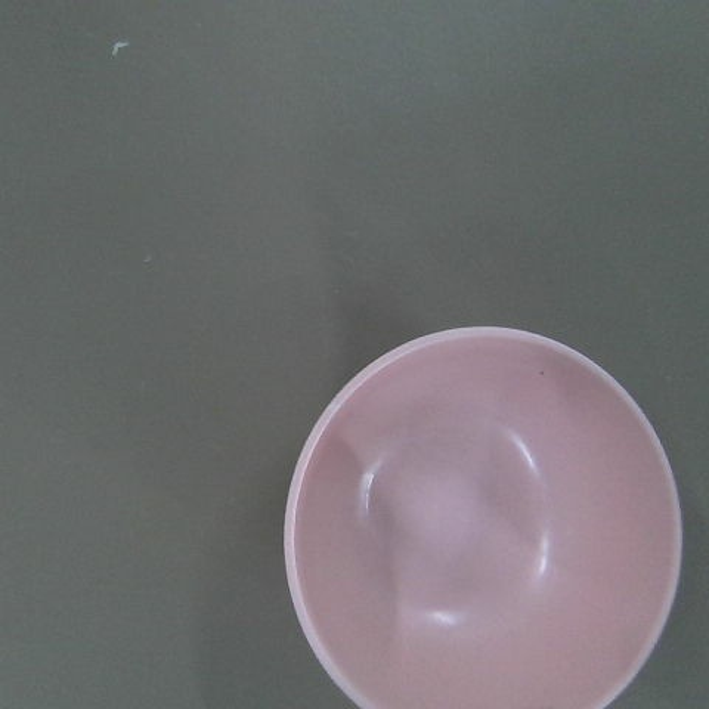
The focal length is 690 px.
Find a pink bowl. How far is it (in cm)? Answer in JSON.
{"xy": [482, 535], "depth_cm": 27.1}
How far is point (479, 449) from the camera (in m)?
0.272
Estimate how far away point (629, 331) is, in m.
0.289
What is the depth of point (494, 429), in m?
0.270
